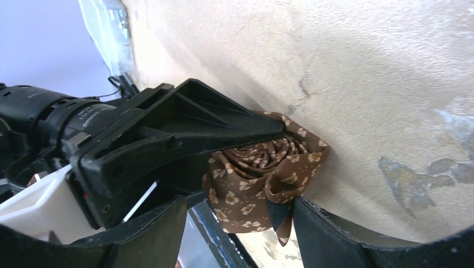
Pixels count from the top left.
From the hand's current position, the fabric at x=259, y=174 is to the right.
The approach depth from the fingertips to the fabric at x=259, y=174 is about 0.5 inches.
